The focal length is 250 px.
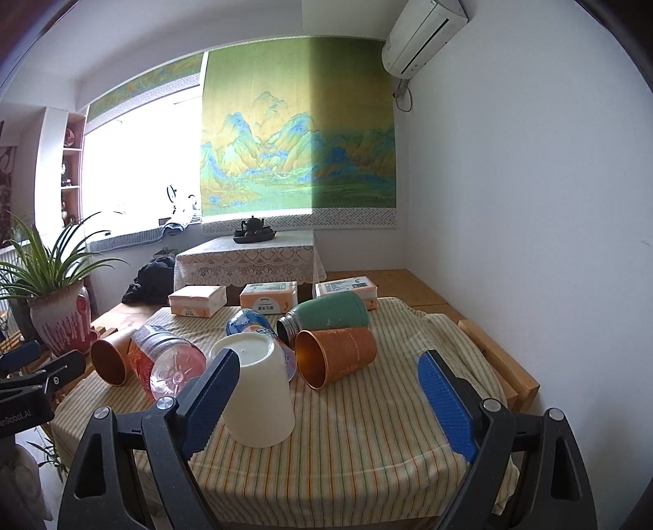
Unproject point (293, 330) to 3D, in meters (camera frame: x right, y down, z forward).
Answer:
(-0.045, 0.062, 0.321)

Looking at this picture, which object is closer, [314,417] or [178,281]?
[314,417]

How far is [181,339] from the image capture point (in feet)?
0.785

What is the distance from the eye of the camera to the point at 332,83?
4.739 ft

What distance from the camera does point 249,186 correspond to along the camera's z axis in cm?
166.9

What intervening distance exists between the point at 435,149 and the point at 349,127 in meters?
0.664

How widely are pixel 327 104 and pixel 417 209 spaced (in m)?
1.016

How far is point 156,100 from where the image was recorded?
134.9cm

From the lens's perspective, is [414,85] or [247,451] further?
[414,85]

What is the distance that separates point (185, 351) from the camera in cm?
23.0

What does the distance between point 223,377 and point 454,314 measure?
1.297 meters

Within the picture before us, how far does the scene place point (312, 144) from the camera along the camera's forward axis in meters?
1.601

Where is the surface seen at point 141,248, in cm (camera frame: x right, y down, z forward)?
(-162.6, -29.3, 174.1)

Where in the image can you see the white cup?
(260, 390)

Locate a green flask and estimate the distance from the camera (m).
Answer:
(326,313), 0.341 m

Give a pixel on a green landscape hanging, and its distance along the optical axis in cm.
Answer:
[298, 135], 157.2 cm

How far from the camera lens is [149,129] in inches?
71.69

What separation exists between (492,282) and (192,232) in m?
1.983

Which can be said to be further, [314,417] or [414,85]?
[414,85]

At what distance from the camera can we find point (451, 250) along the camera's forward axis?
1.234 m
